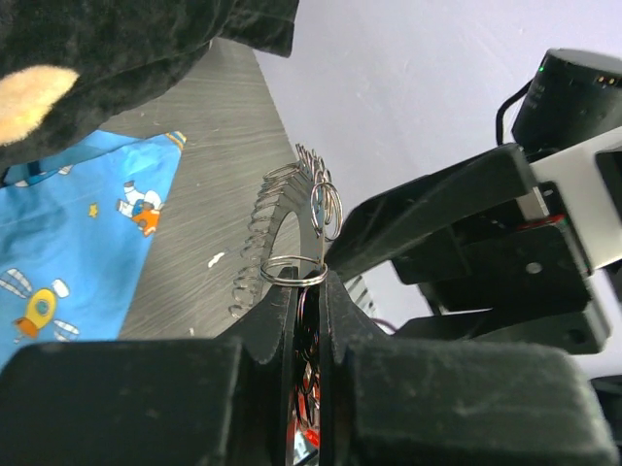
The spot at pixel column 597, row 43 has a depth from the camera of 50.9 centimetres.
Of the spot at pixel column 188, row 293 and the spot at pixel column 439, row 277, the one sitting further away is the spot at pixel column 188, row 293.
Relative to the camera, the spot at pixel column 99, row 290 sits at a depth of 31.4 centimetres.
